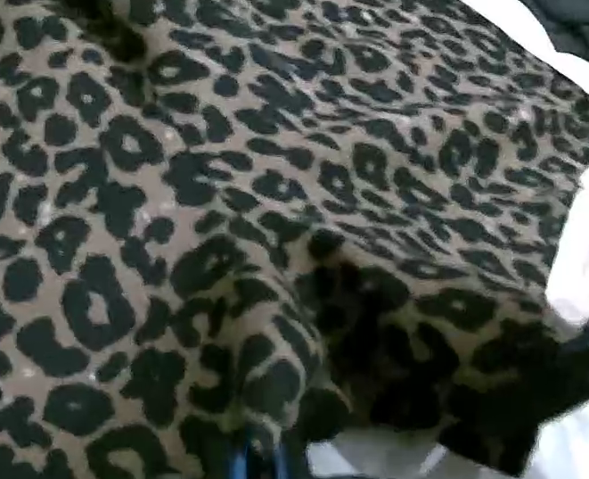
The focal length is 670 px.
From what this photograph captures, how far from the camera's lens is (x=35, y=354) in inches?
8.46

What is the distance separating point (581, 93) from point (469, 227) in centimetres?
20.8

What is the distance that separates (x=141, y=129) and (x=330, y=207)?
9.0 cm

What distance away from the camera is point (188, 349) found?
236mm

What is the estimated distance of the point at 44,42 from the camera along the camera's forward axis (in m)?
0.292

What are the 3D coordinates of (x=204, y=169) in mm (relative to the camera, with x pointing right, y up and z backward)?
(-38, 30, -282)

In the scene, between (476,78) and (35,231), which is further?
(476,78)

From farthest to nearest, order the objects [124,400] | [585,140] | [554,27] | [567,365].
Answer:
[554,27]
[585,140]
[124,400]
[567,365]

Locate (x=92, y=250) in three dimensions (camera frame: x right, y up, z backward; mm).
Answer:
(-76, -3, -243)

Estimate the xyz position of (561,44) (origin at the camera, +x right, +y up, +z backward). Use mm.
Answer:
(218, 161, -494)

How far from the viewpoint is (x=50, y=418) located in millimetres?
207

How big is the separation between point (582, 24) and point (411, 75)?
218 millimetres

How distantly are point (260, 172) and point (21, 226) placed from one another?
105 millimetres

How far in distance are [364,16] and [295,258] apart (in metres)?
0.232

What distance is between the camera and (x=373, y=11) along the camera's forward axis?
43.3cm

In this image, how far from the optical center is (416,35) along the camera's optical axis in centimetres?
43.4

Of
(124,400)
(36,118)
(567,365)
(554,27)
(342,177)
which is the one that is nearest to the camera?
(567,365)

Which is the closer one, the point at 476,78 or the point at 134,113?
the point at 134,113

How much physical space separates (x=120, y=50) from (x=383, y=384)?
0.663ft

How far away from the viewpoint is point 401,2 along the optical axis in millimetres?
453

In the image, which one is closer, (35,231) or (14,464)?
(14,464)

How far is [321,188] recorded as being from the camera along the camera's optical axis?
300 millimetres

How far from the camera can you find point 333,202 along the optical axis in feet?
0.976
